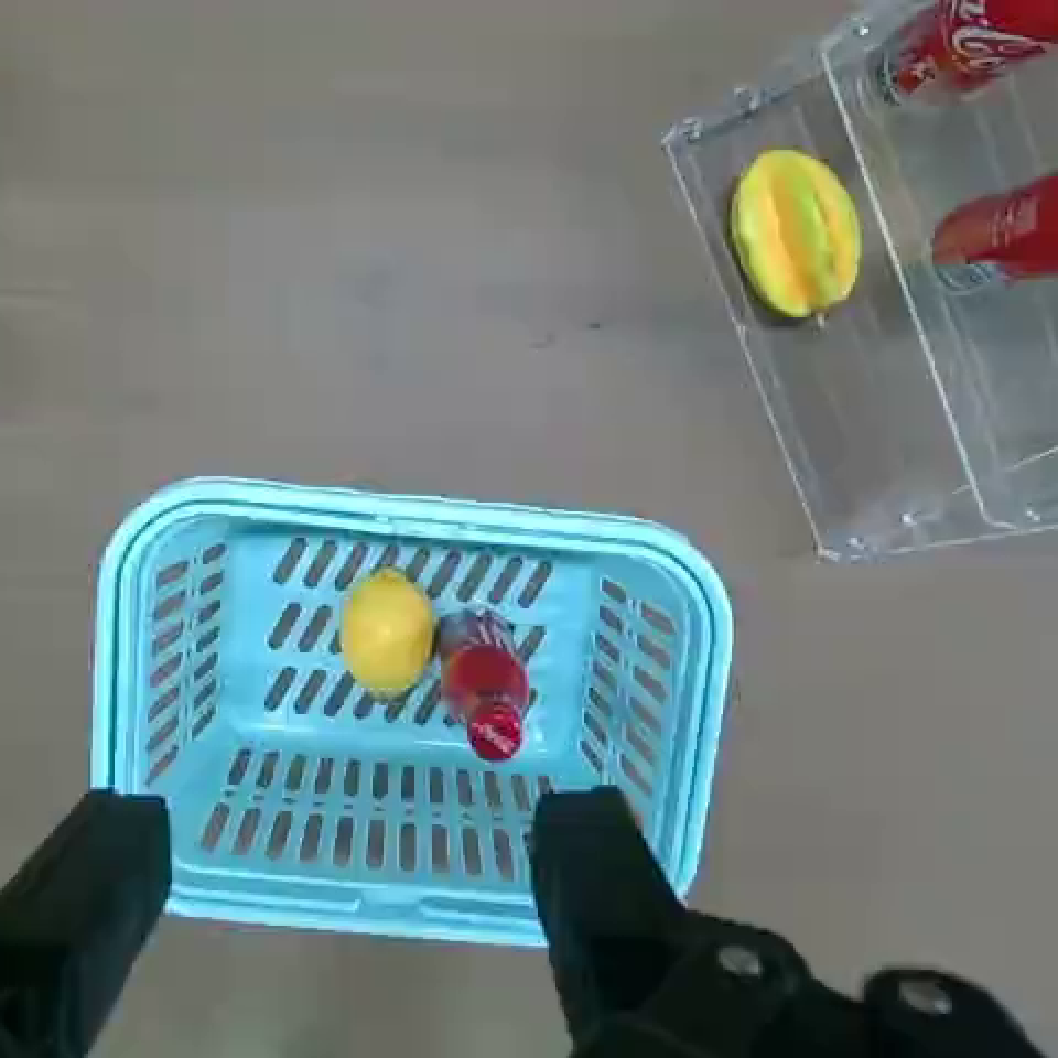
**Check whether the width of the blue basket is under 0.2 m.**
nope

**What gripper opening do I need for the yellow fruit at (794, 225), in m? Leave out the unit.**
0.072

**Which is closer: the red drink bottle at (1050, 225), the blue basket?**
red drink bottle

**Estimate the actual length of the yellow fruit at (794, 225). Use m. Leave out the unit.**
0.103

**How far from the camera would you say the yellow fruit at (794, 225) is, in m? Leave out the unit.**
0.517

